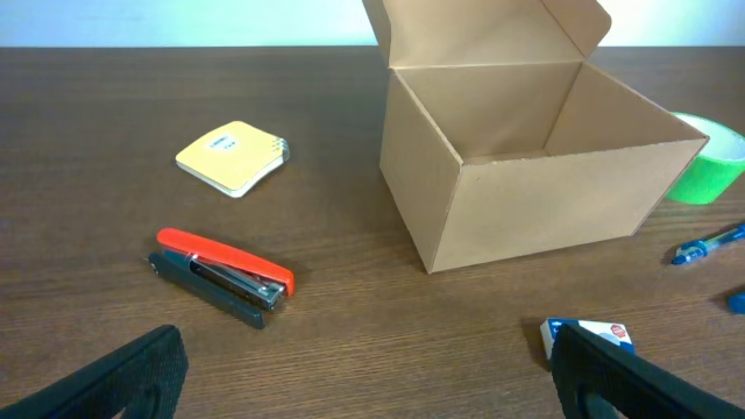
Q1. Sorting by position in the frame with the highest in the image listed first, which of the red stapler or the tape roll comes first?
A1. the tape roll

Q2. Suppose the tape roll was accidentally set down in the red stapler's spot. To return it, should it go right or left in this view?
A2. right

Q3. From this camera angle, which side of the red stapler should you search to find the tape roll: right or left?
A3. right

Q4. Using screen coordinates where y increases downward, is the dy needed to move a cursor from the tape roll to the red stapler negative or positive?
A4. positive

